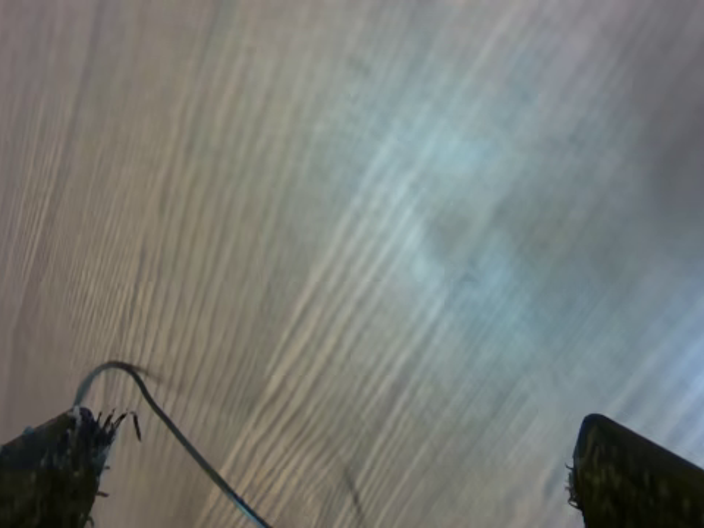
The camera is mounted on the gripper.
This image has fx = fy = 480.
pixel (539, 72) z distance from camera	21 centimetres
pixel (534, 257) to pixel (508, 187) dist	4 centimetres
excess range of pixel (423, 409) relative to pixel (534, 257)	4 centimetres
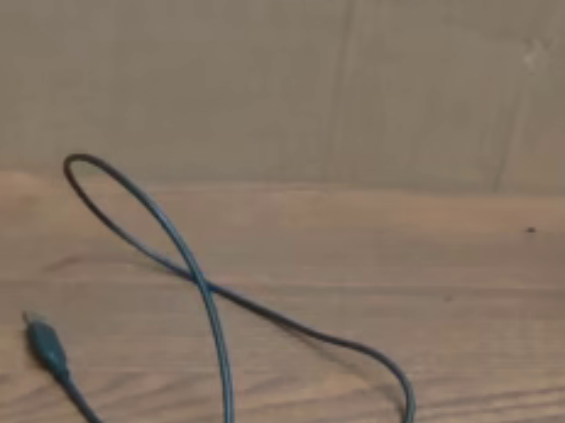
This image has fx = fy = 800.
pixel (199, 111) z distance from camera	60 centimetres
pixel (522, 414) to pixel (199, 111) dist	33 centimetres
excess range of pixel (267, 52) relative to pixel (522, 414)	20 centimetres
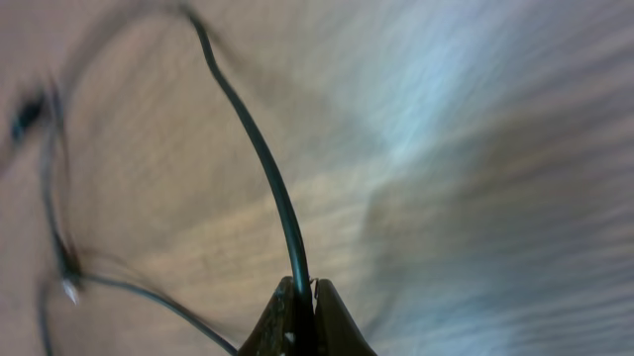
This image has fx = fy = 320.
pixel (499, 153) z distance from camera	12 centimetres
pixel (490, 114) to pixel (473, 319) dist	9 centimetres
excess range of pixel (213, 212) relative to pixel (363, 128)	4 centimetres
